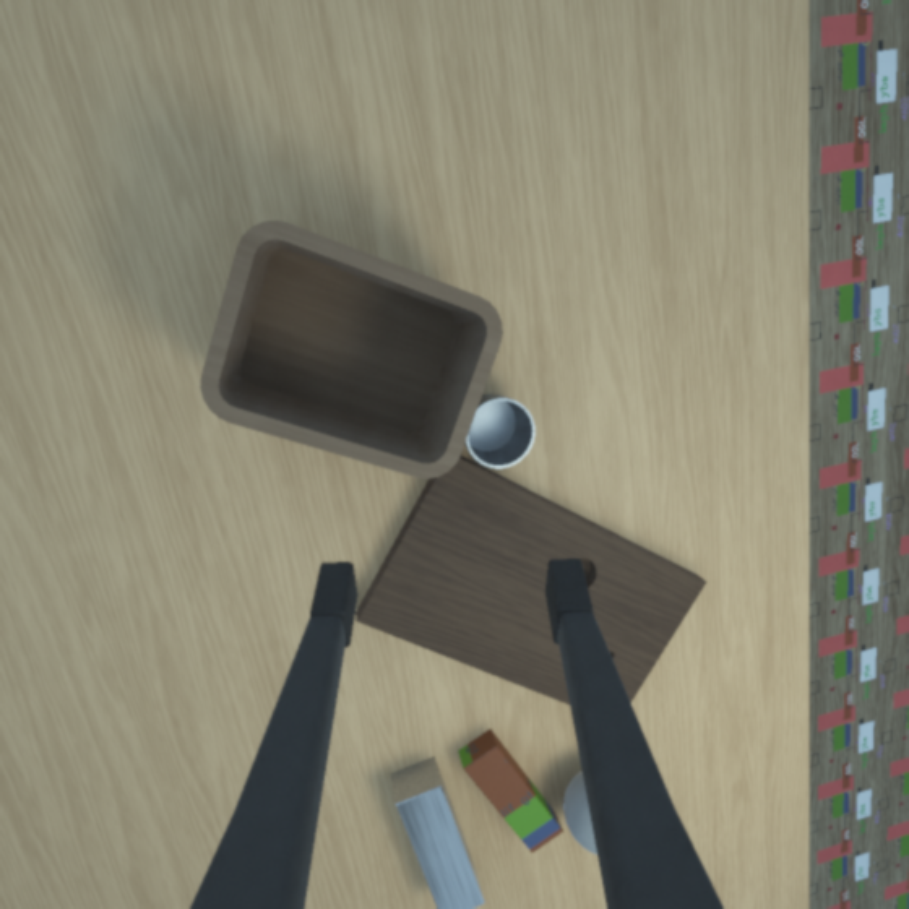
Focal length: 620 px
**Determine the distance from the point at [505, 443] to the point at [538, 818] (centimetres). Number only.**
27.8

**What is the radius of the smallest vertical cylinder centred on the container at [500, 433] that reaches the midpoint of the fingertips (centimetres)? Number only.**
6.8

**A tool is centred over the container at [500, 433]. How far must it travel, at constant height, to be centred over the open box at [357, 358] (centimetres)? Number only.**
9.6

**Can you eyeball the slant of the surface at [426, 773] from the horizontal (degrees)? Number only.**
90

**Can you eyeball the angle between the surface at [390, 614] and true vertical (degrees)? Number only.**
90

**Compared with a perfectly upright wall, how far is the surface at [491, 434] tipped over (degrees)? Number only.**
90

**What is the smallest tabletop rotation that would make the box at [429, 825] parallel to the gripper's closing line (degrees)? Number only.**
74

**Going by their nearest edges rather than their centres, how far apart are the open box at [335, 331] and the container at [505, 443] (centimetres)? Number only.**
1.2

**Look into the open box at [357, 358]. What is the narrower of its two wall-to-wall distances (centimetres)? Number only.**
7.6

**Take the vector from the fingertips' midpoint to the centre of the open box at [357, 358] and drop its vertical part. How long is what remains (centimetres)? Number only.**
4.4

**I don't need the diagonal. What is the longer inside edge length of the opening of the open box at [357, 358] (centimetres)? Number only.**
10.8

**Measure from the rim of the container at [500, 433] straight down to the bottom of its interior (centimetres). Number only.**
2.9

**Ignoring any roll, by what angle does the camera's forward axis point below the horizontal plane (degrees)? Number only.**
72

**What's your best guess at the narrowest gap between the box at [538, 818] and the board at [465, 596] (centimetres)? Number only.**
4.3

